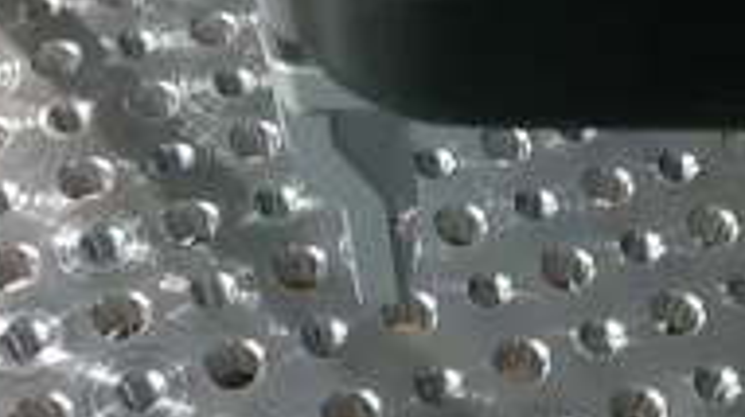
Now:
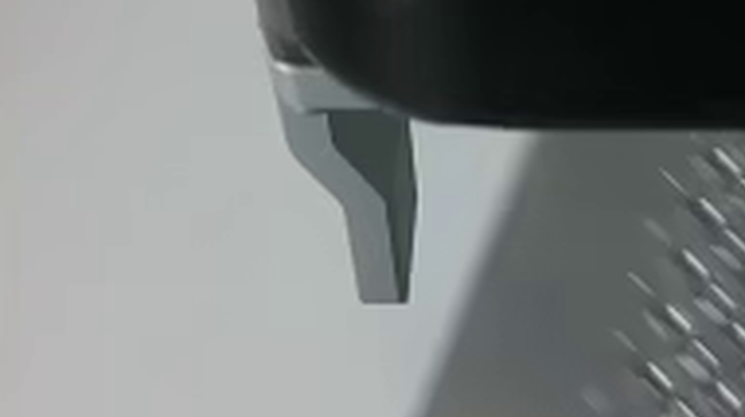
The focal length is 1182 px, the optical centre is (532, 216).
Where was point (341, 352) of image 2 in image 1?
out of view
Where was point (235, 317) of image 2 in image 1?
out of view
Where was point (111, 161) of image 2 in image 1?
out of view
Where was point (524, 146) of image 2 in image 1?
out of view
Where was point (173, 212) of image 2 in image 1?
out of view
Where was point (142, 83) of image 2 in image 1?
out of view
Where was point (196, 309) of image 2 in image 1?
out of view
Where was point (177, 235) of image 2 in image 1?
out of view
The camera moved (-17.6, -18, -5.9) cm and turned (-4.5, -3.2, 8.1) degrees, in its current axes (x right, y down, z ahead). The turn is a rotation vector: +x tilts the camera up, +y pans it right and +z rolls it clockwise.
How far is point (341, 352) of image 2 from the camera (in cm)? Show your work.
In image 1: out of view, so can't triangulate
Estimated depth ≈ 34.5 cm
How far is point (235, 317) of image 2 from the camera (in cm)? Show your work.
In image 1: out of view, so can't triangulate
Estimated depth ≈ 35.2 cm
